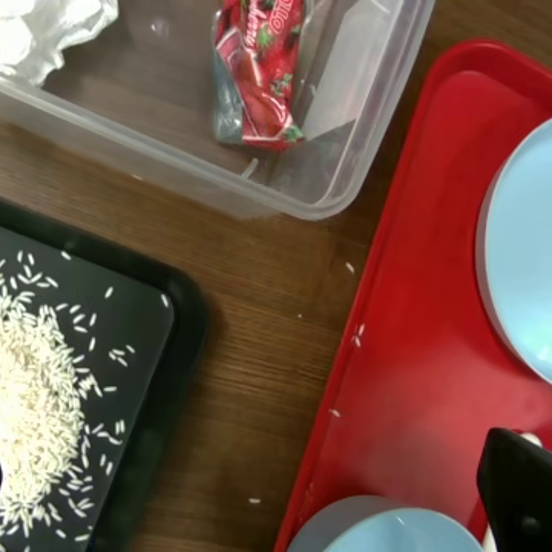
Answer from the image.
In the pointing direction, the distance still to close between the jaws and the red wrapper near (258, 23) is 20.9 cm.
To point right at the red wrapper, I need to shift 0.8 cm to the right and 7.7 cm up.
